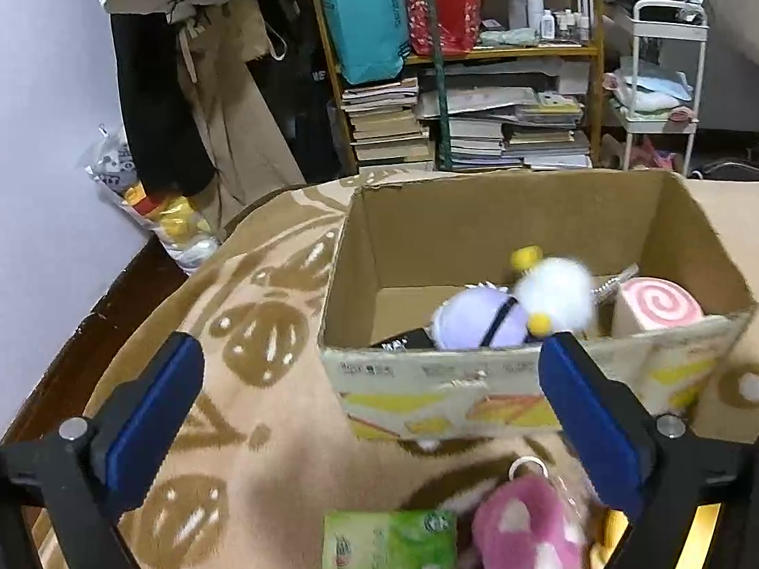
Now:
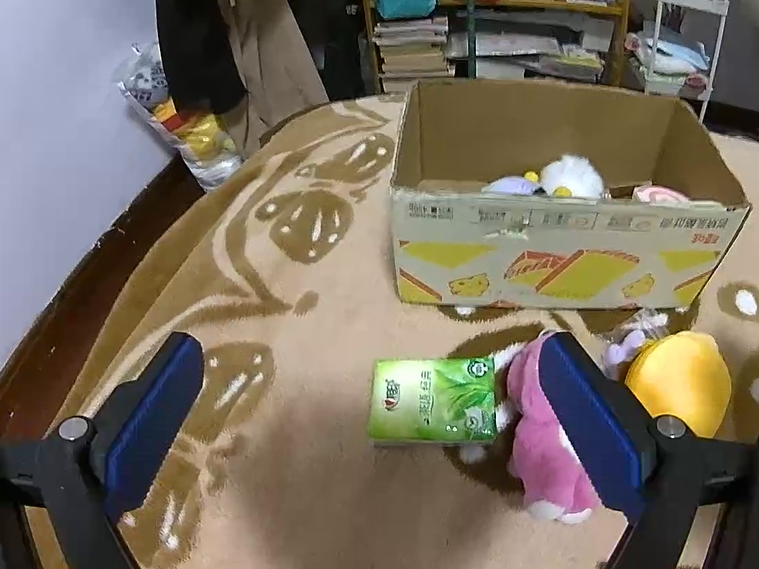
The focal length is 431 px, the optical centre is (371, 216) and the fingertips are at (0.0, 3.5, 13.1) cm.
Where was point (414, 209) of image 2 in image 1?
[348, 368]
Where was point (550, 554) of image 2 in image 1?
out of view
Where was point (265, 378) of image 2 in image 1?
[220, 517]
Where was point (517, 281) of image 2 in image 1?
[482, 418]
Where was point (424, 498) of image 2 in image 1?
out of view
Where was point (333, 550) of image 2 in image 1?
out of view
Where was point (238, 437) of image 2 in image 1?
out of view
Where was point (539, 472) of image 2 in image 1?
out of view
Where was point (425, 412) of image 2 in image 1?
out of view
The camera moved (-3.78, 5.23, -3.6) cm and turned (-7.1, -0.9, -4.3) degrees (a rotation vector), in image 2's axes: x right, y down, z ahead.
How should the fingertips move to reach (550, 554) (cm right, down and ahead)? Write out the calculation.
In image 1: out of view, so can't triangulate
Depth ≈ 17.3 cm
Right of the camera ≈ 10.3 cm
Down from the camera ≈ 19.5 cm
Offset = (right, down, depth) - fingertips = (10.3, 19.5, 17.3) - (0.0, 3.5, 13.1) = (10.3, 16.0, 4.2) cm
Between the fingers? no
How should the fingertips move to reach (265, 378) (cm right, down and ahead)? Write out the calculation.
In image 1: (220, 517)
Lens distortion: too large to triangulate
Depth ≈ 29.1 cm
Right of the camera ≈ -7.7 cm
Down from the camera ≈ 11.8 cm
Offset = (right, down, depth) - fingertips = (-7.7, 11.8, 29.1) - (0.0, 3.5, 13.1) = (-7.7, 8.3, 16.0) cm
Between the fingers? no
